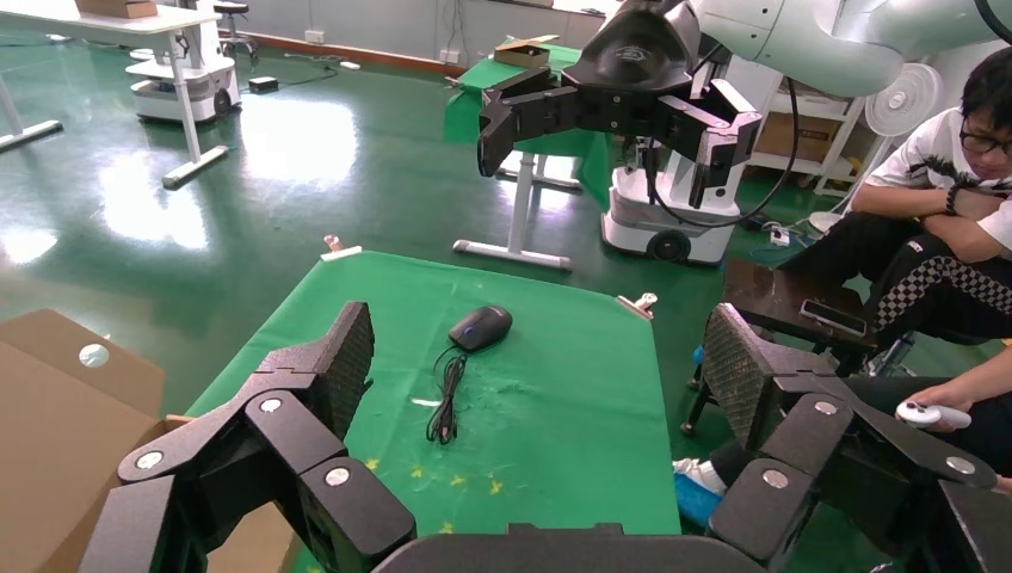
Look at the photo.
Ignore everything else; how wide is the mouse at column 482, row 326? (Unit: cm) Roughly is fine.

Just about 6 centimetres.

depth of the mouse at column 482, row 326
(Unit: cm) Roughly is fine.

Looks like 75 centimetres.

